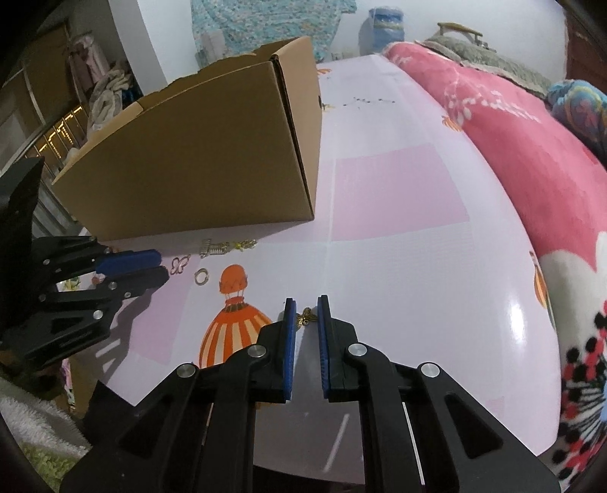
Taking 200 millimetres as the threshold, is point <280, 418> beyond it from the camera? No
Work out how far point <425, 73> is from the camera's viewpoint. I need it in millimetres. Roughly 297 millimetres.
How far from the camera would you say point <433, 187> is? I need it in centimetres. 15.4 centimetres or so.
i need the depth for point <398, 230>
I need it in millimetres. Estimated at 144 millimetres.
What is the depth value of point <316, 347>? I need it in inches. Its depth is about 4.6 inches.
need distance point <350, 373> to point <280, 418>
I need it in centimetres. It's about 6.0 centimetres.
